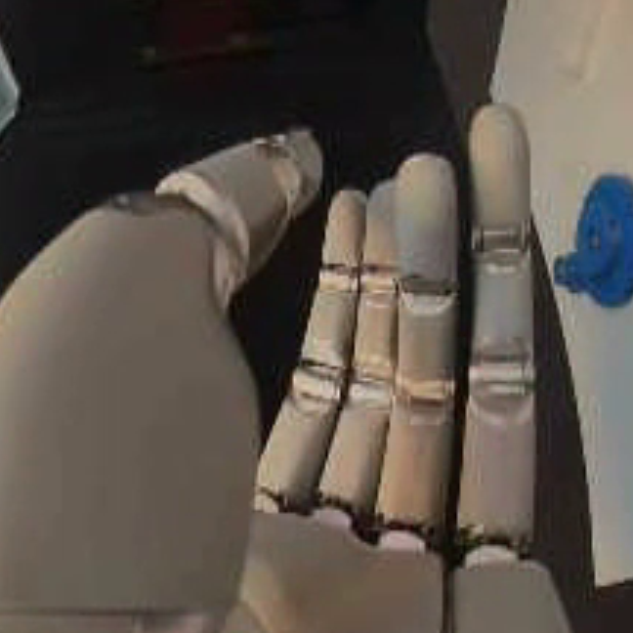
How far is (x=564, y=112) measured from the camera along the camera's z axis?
0.758 feet

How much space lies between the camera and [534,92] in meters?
0.270

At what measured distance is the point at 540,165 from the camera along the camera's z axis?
10.88 inches

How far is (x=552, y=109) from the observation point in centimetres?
24.6
